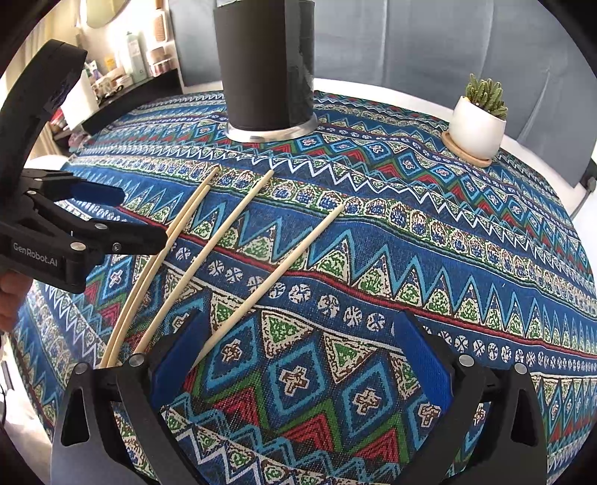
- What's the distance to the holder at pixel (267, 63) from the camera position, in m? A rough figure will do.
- 0.16m
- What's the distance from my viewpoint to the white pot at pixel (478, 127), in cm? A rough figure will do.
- 18cm
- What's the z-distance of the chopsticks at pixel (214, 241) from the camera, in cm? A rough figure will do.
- 15cm
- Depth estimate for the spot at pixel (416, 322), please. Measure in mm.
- 93mm
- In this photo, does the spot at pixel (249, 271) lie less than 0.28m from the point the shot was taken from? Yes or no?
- yes
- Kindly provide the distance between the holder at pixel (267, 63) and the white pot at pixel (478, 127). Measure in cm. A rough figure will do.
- 25cm
